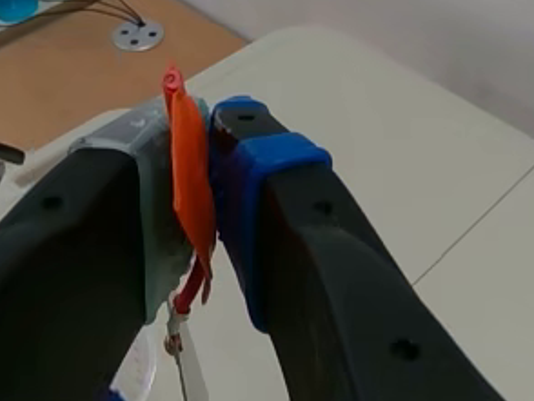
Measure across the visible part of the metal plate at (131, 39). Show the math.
True span ≈ 7.4 cm
Edge pixels: (113, 39), (163, 35)
Span in the image = √((163 - 113)² + (39 - 35)²) = 50 px
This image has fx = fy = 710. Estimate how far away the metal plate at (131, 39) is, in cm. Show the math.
Distance from the camera = focal length · true span / span in the image = 710 · 7.4 / 50 = 105.1 cm
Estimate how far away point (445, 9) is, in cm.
75.3
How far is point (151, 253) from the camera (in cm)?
11.2
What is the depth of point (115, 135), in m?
0.11
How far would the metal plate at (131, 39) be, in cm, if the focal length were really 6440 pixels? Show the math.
Distance from the camera = focal length · true span / span in the image = 6440 · 7.4 / 50 = 953.1 cm
